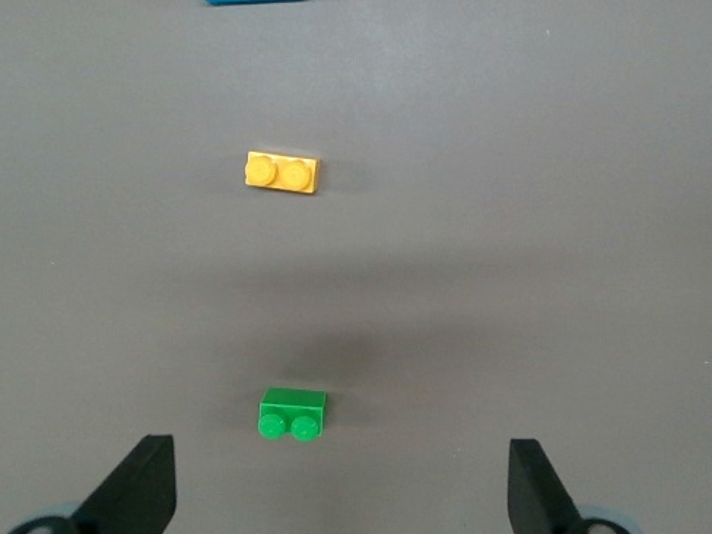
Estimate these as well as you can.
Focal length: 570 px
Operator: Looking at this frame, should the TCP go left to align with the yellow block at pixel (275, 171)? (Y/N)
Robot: Y
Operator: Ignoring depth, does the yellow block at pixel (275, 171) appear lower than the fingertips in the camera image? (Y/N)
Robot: N
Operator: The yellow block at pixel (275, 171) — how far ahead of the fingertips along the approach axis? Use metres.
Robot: approximately 0.363 metres
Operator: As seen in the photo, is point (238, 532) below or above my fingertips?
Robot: below
